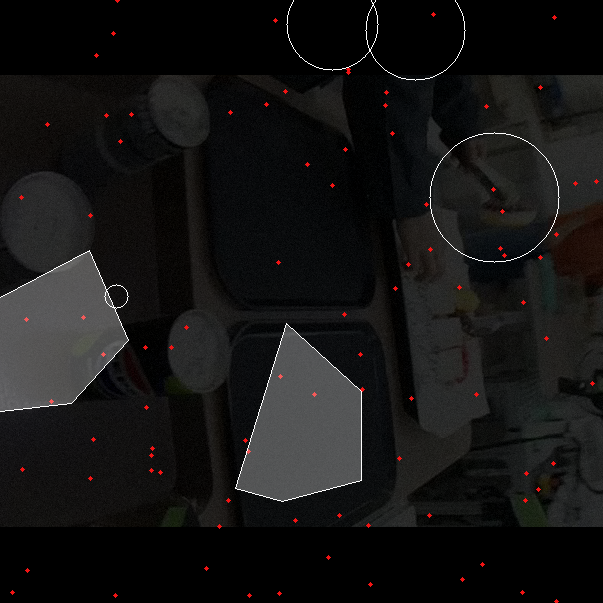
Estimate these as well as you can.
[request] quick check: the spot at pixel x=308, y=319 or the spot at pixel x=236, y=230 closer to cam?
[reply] the spot at pixel x=236, y=230
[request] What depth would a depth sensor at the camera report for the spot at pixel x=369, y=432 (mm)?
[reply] about 751 mm
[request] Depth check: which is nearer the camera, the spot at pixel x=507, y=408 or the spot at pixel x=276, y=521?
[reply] the spot at pixel x=276, y=521
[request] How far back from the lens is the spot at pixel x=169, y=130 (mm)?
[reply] about 336 mm
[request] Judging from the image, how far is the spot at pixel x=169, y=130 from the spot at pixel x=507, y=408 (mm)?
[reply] about 2597 mm
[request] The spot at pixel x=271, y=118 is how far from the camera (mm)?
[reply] about 650 mm
